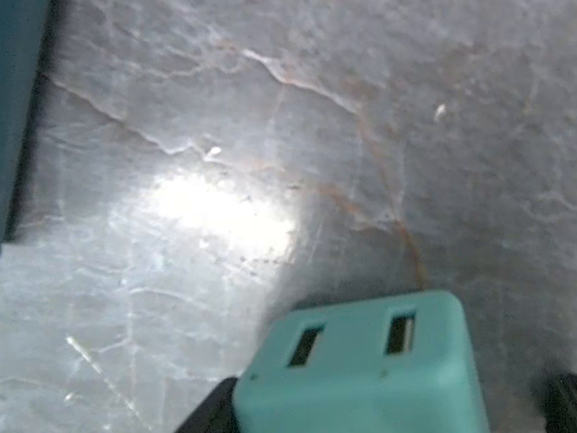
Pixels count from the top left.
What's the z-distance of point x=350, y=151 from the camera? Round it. 0.09 m.
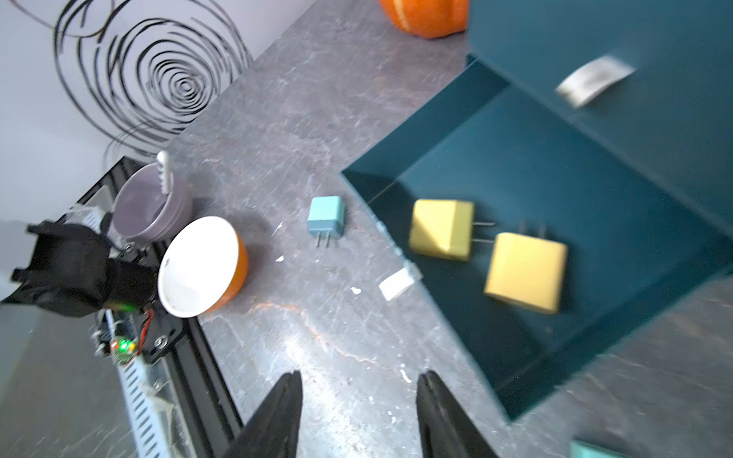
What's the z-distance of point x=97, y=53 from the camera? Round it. 0.44 m.
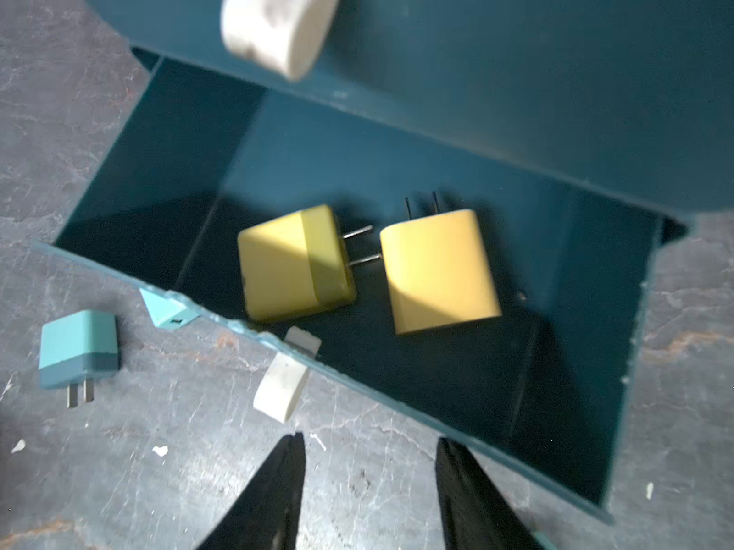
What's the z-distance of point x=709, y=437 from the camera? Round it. 0.19 m.
